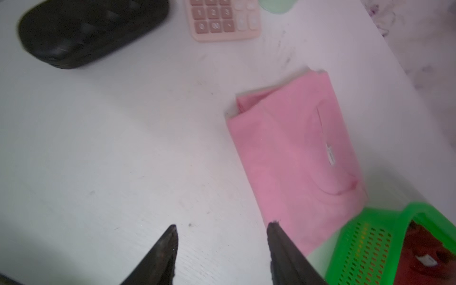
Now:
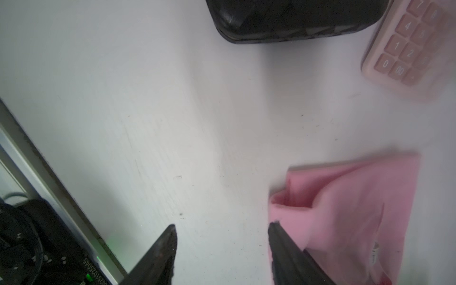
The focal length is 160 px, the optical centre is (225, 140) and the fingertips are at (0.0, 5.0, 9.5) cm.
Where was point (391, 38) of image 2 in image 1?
[192, 10]
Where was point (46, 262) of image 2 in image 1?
out of view
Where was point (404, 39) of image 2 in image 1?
[201, 6]
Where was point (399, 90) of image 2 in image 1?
[230, 38]
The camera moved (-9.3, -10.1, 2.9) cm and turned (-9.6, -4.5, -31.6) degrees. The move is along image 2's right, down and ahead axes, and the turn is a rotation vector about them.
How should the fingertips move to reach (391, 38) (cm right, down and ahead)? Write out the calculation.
In image 1: (192, 10)
Lens distortion: small, but non-square pixels can throw off triangulation
Depth by eye ≈ 16.3 cm
Right of the camera ≈ 17.0 cm
Down from the camera ≈ -9.8 cm
From the fingertips = (right, down, depth) - fingertips = (17.0, -9.8, 16.3) - (0.0, 5.0, 9.5) = (17.0, -14.8, 6.8) cm
Between the fingers? no
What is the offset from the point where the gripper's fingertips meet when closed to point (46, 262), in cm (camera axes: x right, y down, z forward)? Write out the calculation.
In image 1: out of view, so can't triangulate
Depth by eye ≈ 16.3 cm
Right of the camera ≈ -18.3 cm
Down from the camera ≈ 11.7 cm
From the fingertips = (right, down, depth) - fingertips = (-18.3, 11.7, 16.3) - (0.0, 5.0, 9.5) = (-18.3, 6.7, 6.8) cm
Between the fingers? no
